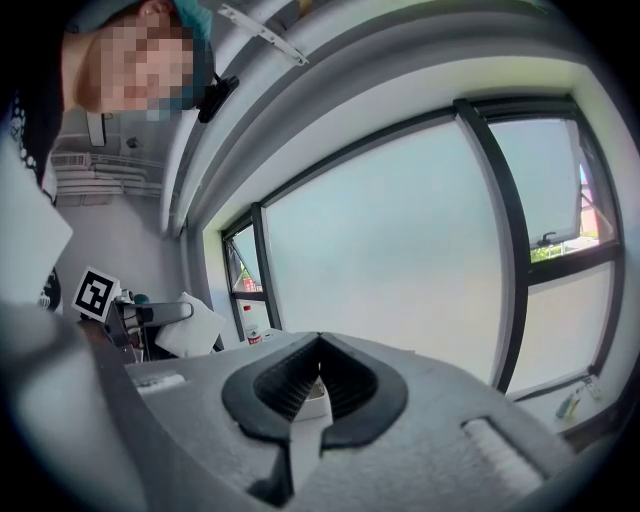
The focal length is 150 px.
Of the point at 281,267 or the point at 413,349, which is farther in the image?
the point at 281,267

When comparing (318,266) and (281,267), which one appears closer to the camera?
(318,266)

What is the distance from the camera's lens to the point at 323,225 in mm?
1017

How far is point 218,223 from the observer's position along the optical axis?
152.9cm

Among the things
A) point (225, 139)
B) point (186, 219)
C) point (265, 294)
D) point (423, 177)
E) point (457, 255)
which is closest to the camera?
point (457, 255)

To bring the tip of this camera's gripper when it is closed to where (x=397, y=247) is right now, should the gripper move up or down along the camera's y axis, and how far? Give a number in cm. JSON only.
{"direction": "up", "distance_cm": 10.2}

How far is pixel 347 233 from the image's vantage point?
3.021ft

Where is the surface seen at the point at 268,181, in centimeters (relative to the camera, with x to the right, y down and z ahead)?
(-38.9, -55.0, 100.5)

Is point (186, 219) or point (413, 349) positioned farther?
point (186, 219)

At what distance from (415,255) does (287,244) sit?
93.6 cm

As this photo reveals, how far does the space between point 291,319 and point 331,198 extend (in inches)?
41.59

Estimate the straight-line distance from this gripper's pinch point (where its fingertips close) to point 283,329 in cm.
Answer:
140.7

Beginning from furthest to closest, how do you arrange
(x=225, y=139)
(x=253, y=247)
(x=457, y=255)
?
(x=253, y=247), (x=225, y=139), (x=457, y=255)

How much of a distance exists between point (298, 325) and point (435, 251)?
1151mm

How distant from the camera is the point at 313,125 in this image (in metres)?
0.588

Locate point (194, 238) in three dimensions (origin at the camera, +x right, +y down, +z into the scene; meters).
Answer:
(-1.989, -0.284, 1.946)

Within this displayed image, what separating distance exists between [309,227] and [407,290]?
0.762 meters

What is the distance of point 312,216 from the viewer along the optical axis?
3.493ft

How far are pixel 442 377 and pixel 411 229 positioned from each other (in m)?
0.805

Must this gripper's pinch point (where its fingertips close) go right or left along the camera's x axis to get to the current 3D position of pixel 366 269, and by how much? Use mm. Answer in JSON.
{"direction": "right", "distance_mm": 270}

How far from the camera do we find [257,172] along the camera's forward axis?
0.865 metres

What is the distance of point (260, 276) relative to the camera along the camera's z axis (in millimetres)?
1300

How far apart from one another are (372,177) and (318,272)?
71.2 centimetres

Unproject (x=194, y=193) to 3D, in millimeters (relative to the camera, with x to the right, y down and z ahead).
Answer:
(-1177, -585, 1095)

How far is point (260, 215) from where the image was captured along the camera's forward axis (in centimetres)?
131.6

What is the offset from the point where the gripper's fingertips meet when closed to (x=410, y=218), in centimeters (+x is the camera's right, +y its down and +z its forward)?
(46.7, -25.1, 60.1)

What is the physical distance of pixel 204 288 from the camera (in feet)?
5.682
